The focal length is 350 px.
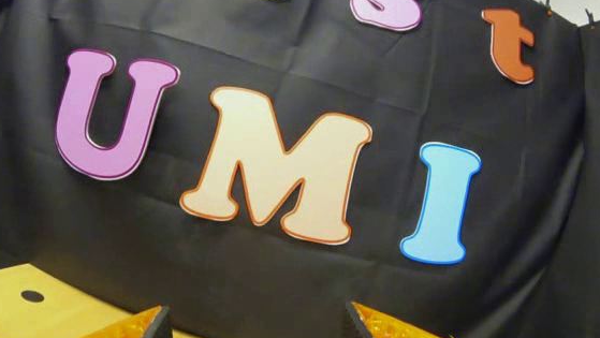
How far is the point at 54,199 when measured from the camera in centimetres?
66.9

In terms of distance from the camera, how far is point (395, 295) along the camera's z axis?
74.3 centimetres

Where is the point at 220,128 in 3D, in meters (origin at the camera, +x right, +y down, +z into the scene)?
(-0.174, -0.102, 0.737)

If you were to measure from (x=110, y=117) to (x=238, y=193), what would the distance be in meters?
0.366

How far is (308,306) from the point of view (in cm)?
72.6

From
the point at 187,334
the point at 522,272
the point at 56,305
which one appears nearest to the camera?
the point at 56,305

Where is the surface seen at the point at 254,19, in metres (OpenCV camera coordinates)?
(-0.108, -0.436, 0.803)

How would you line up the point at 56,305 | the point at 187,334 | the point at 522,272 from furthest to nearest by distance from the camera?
1. the point at 522,272
2. the point at 187,334
3. the point at 56,305

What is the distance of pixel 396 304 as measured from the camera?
741 mm

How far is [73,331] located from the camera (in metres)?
0.532

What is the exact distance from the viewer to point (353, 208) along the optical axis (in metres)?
0.766

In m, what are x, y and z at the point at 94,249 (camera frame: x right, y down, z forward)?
(-0.476, 0.222, 0.683)

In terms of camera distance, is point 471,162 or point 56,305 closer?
point 56,305

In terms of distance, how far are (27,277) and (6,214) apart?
0.203m

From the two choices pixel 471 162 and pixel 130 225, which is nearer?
pixel 130 225

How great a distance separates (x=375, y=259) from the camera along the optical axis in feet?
2.463

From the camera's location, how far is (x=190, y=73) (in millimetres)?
746

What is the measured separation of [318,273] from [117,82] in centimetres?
68.9

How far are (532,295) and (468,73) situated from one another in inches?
31.16

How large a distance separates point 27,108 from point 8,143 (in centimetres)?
12.3

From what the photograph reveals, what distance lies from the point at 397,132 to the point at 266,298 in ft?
1.764

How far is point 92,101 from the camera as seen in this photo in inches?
27.48
